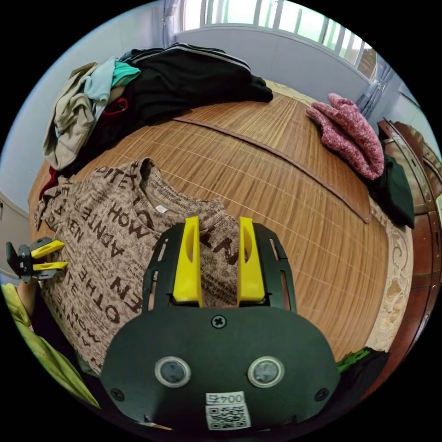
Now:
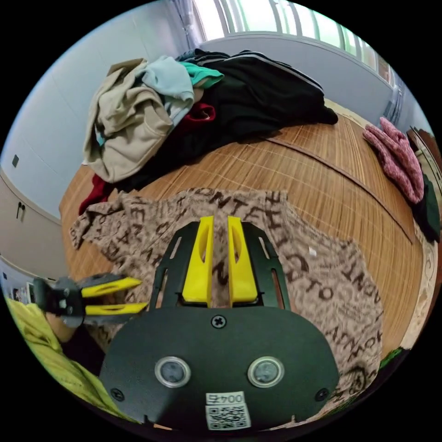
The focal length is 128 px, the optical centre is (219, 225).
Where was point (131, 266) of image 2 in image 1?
[60, 230]
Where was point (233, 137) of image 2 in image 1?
[144, 121]
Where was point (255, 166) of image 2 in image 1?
[149, 143]
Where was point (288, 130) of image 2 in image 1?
[201, 109]
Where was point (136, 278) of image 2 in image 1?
[62, 239]
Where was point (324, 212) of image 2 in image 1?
[197, 173]
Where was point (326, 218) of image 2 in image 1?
[198, 178]
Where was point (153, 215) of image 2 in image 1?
[74, 191]
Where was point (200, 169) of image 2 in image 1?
[114, 151]
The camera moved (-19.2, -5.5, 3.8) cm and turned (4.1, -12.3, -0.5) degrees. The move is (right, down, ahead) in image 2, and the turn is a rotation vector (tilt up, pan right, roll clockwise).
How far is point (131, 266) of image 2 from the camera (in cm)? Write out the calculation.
In image 1: (60, 230)
Lens distortion: too large to triangulate
Depth by eye ~ 21.4 cm
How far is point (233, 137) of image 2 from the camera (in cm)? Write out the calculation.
In image 1: (144, 121)
Lens distortion: too large to triangulate
Depth by eye ~ 29.1 cm
